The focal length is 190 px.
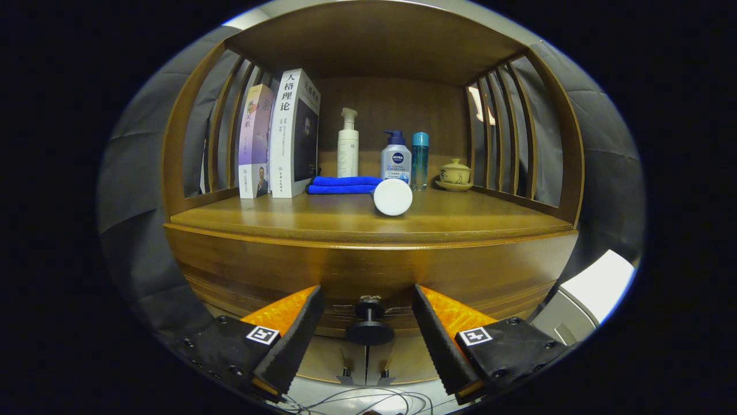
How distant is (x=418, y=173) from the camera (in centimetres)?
37.4

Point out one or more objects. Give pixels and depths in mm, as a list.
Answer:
- folded blue cloth [343,182]: 311 mm
- saucer [455,187]: 373 mm
- white round container [392,196]: 173 mm
- white pump bottle [348,144]: 342 mm
- blue-capped pump bottle [396,157]: 345 mm
- slim blue bottle [420,159]: 362 mm

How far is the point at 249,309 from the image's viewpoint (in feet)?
0.48

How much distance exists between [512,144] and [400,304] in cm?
35.4

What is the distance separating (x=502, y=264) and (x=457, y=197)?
0.20m

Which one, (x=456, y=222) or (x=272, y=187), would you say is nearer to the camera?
(x=456, y=222)

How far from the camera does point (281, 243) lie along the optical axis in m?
0.13

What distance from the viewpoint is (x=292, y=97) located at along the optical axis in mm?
220

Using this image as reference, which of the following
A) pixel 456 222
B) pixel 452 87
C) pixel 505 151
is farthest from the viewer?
pixel 452 87

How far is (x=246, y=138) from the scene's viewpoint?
0.750 ft

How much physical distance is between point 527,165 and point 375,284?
321 millimetres

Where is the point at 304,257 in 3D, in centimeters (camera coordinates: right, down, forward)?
(-5.1, 3.6, 13.0)

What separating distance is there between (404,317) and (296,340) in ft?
0.35

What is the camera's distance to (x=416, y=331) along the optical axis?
149mm

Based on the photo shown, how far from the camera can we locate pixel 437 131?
0.43m

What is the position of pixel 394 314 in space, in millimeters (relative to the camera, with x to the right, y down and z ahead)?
(18, 101, 145)

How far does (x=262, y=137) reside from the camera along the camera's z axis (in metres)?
0.25

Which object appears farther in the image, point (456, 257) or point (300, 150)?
point (300, 150)
